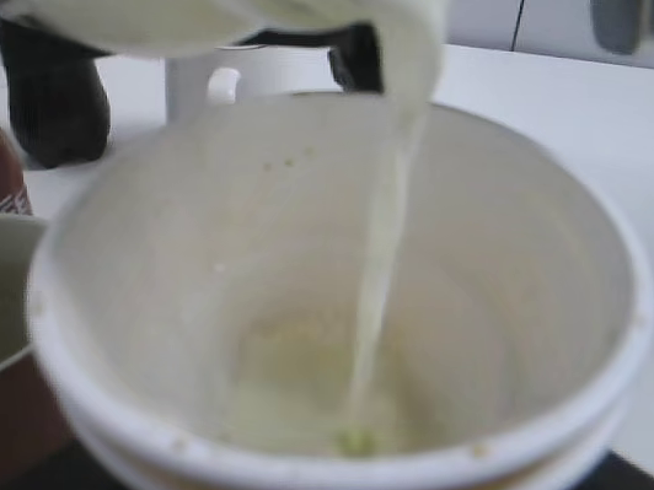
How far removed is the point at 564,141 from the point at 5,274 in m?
0.407

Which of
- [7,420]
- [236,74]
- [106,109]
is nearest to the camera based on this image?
[7,420]

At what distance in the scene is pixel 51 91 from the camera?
14.75 inches

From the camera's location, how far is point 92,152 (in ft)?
1.333

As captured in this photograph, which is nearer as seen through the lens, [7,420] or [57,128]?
[7,420]

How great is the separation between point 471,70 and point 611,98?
0.431 ft

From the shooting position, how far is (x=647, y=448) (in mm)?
249

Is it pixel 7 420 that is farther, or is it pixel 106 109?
pixel 106 109

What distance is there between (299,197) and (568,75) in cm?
56.6

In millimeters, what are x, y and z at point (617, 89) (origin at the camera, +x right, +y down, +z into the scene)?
(274, -148, 575)

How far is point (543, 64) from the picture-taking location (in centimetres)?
62.5

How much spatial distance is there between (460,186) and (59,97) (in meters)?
0.342

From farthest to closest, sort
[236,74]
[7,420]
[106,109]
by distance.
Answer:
[106,109] > [236,74] > [7,420]

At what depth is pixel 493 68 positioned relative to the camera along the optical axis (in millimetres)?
610

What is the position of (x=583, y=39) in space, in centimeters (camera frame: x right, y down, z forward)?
(27.4, -22.0, 64.9)

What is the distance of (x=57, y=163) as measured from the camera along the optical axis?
398mm

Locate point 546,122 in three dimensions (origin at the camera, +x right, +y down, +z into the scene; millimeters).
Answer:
(182, -102, 503)

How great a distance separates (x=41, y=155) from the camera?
15.44 inches

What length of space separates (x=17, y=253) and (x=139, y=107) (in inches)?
11.80

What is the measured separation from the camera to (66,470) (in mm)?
70

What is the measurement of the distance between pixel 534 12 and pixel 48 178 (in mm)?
530

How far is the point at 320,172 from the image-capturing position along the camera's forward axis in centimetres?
11.4
